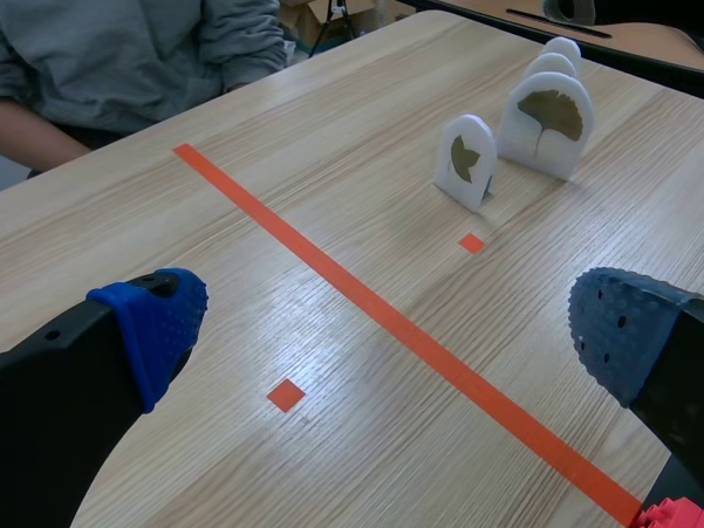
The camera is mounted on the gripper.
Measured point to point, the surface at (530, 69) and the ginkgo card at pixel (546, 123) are 7.2cm apart.
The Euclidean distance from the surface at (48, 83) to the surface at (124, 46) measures 13.0cm.
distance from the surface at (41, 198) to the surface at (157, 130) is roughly 15.1cm
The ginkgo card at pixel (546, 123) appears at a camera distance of 46.1cm.
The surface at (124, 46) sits 69.3cm from the camera.
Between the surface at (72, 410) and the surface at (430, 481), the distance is 25.9cm.
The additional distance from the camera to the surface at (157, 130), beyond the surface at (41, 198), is 8.1cm.
